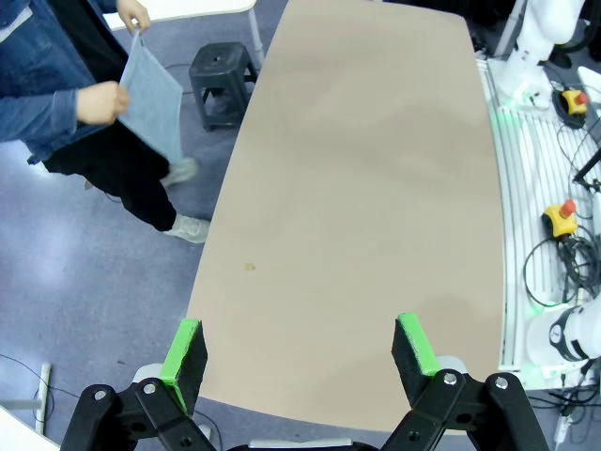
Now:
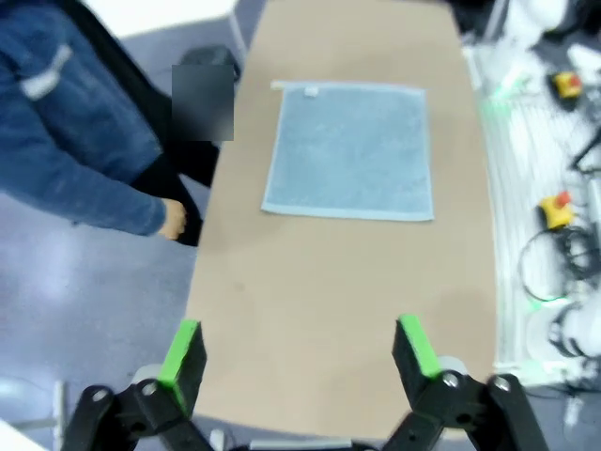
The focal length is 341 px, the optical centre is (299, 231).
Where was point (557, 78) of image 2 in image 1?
[566, 94]
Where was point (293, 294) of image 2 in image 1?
[302, 279]
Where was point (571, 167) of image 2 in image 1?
[577, 180]
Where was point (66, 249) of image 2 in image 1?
[65, 232]
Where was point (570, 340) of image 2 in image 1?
[572, 342]
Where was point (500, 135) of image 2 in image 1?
[509, 144]
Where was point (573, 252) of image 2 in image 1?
[576, 261]
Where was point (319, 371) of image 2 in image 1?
[324, 358]
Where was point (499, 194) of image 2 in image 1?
[506, 200]
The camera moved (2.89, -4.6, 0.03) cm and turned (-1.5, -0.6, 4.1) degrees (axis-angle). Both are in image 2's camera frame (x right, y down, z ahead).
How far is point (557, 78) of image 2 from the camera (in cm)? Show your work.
Match in image 1: (566, 94)
Lens distortion: too large to triangulate
Estimated depth ~ 83.4 cm
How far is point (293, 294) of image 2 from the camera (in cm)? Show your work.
Match in image 1: (302, 279)
Lens distortion: small
Corrected for the turn = (302, 279) rotated by (1.5, 0.6, -4.1) degrees = (309, 269)
Parallax in y = 269 - 294 = -25 px
Pixels from centre = 269 - 231 = 38 px
Depth = (focal length * move down - pixels from centre * move ahead) / parallax = (341 * (-4.6) - 38 * 0.03) / (-25) = (-1568.6 - 1.14) / (-25) = -1569.74 / (-25) = 62.8 cm
